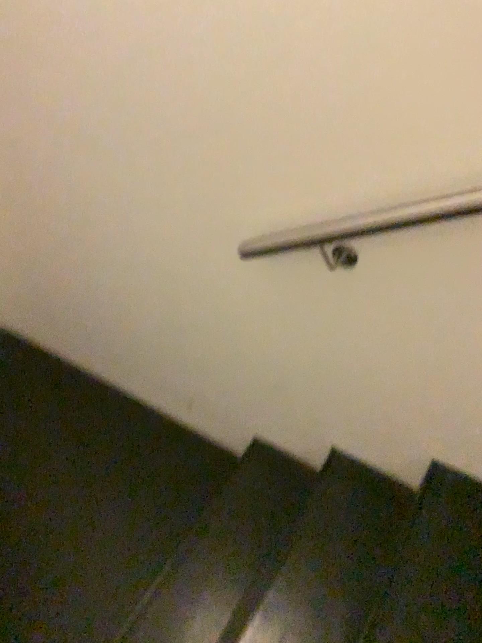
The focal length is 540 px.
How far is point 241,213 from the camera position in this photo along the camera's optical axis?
49.1 inches

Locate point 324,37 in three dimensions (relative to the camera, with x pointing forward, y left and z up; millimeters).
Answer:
(951, -147, 485)

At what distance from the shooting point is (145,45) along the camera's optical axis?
112 cm

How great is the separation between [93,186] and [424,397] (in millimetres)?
1010

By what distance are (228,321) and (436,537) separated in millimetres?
755

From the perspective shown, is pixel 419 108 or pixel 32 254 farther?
pixel 32 254

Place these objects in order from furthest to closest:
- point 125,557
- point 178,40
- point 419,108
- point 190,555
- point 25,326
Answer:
point 25,326
point 125,557
point 190,555
point 178,40
point 419,108

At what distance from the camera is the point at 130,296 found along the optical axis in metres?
1.68

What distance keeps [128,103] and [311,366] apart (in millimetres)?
785

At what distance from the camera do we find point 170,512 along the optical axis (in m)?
1.88

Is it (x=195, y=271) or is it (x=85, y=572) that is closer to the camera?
(x=195, y=271)

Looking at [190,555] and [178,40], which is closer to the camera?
[178,40]

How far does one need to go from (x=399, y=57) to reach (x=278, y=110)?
9.8 inches

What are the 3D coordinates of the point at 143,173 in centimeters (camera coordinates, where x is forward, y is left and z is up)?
(133, 24, 35)

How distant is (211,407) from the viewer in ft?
5.97

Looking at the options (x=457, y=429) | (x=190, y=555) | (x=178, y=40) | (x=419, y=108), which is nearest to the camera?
(x=419, y=108)

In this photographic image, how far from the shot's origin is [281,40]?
997 millimetres

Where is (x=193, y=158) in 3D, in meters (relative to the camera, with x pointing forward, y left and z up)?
(1.22, 0.11, 0.35)

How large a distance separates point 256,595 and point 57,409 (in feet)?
3.80

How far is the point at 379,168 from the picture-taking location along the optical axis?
1.00 m

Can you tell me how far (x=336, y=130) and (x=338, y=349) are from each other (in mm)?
541

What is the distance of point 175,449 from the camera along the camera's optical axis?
81.0 inches

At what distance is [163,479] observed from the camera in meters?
1.97
